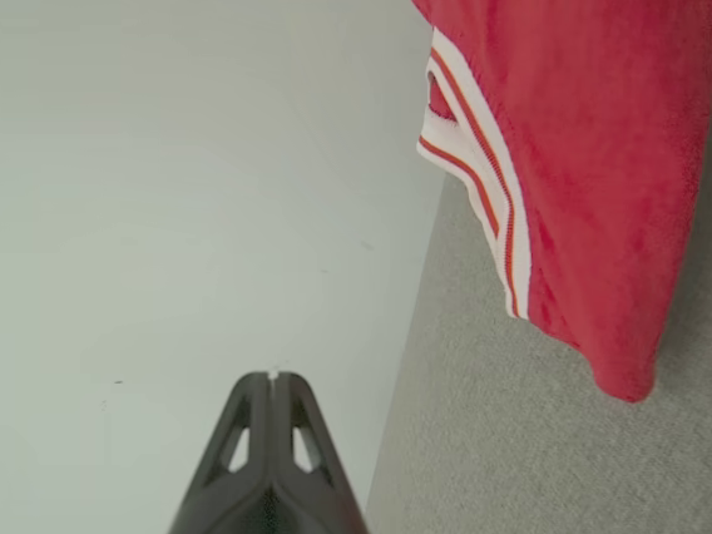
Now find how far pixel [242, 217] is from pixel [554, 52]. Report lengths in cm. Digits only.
46.9
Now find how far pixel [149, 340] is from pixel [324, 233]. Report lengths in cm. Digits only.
22.1
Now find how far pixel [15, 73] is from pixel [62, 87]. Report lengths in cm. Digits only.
4.2
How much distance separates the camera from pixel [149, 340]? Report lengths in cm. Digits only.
64.6
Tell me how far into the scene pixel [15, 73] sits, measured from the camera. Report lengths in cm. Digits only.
54.9
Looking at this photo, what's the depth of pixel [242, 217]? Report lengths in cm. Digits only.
61.8
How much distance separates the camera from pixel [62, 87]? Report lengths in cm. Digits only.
55.8
